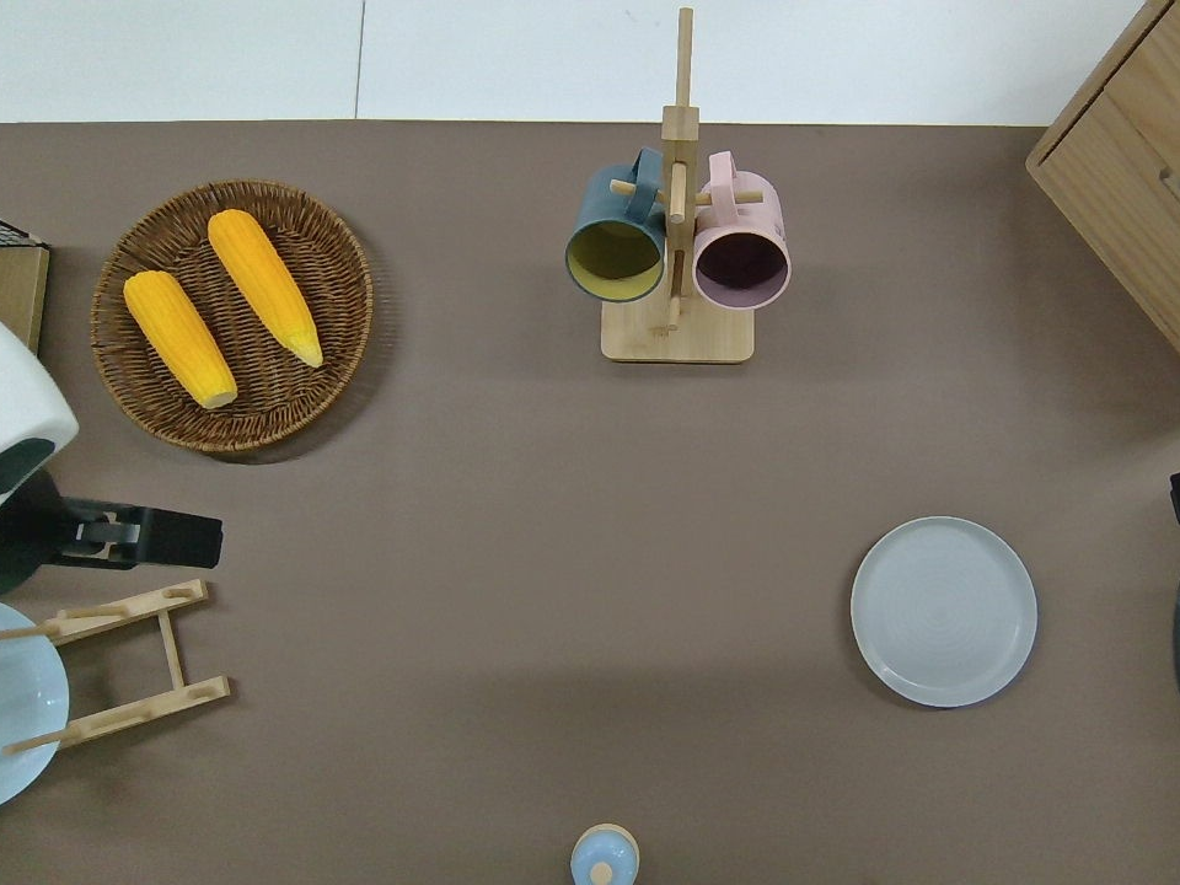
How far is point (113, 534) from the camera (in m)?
0.41
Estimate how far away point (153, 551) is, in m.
0.42
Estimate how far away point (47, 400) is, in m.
0.34
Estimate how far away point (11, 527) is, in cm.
37.3
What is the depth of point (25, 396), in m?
0.33
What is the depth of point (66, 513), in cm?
40.5
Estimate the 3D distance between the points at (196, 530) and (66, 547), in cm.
6.1
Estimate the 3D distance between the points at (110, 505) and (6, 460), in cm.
11.9
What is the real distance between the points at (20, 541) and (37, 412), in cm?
8.4
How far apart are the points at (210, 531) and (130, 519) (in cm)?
5.2
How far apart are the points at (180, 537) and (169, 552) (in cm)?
1.0
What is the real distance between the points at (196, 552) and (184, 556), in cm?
1.7
